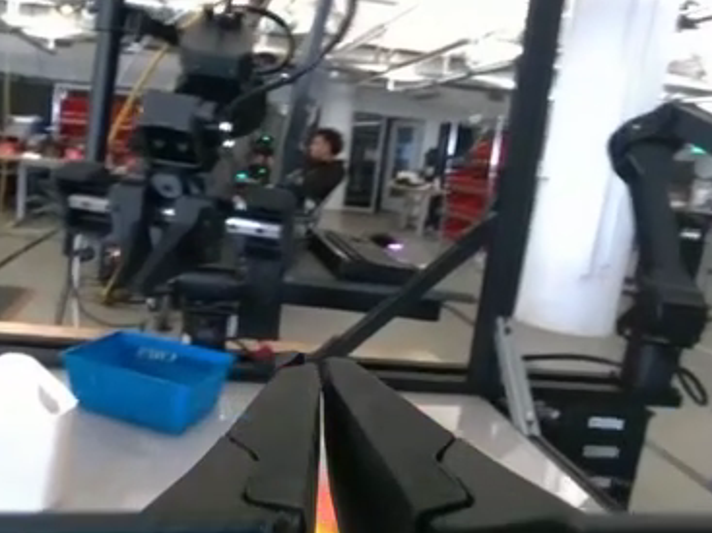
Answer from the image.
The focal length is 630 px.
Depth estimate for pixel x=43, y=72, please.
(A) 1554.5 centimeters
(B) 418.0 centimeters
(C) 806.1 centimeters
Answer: B
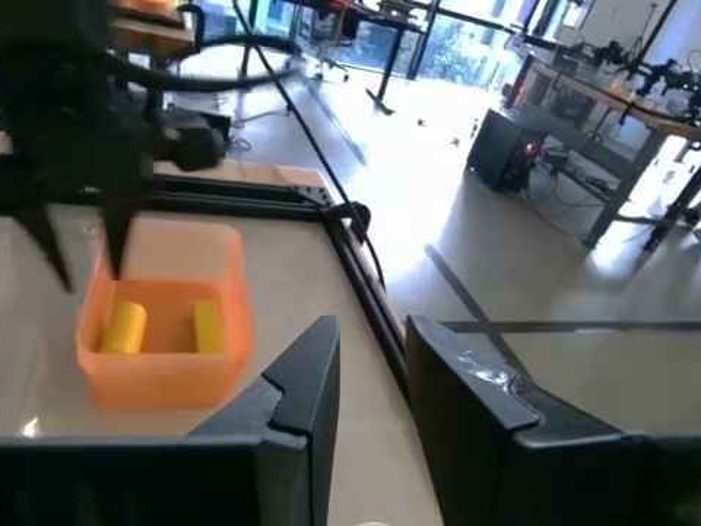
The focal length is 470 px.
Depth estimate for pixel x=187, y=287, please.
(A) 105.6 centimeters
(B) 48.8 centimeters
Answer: B
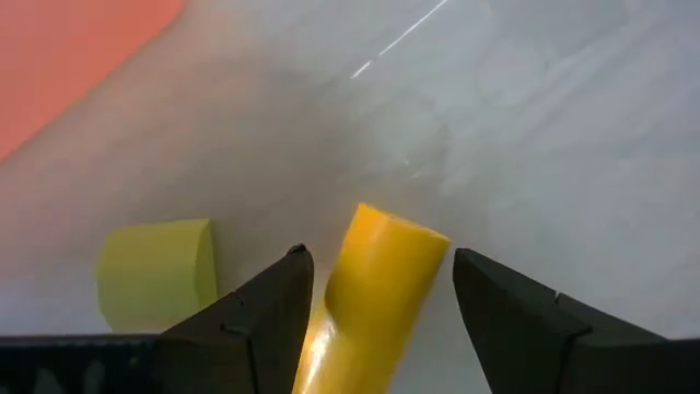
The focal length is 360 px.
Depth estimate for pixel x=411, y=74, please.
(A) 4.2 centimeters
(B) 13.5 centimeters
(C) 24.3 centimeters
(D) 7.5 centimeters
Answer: B
